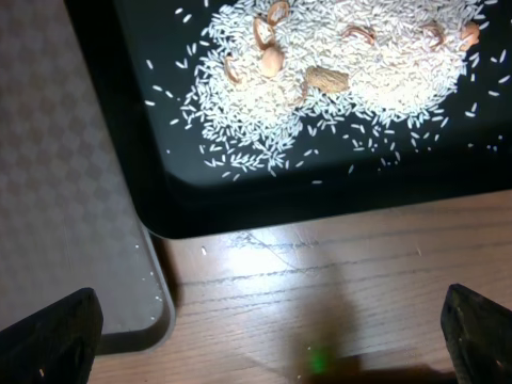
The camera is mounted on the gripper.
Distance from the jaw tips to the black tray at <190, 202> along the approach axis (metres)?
0.16
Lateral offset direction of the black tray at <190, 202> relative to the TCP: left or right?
left
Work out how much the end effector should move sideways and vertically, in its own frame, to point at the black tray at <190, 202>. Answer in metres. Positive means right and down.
(-0.06, 0.05)
